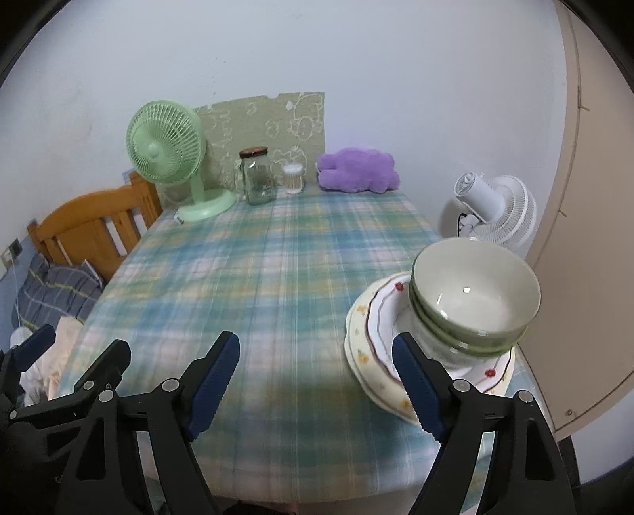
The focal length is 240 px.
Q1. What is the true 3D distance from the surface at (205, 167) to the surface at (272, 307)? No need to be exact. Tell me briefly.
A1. 54 cm

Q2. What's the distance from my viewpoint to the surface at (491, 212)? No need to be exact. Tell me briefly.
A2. Looks like 56 cm.

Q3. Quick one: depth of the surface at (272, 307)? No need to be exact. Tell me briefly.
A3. 33 cm.

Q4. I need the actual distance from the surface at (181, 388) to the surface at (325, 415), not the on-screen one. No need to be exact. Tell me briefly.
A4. It's about 19 cm.

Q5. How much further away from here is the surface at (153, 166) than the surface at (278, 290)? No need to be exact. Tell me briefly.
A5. 6 cm.

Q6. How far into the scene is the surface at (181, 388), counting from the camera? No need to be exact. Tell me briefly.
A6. It's roughly 7 cm from the lens.

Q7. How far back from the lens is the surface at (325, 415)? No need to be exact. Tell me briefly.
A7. Looks like 21 cm.

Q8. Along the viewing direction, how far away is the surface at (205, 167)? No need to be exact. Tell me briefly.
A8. Roughly 63 cm.

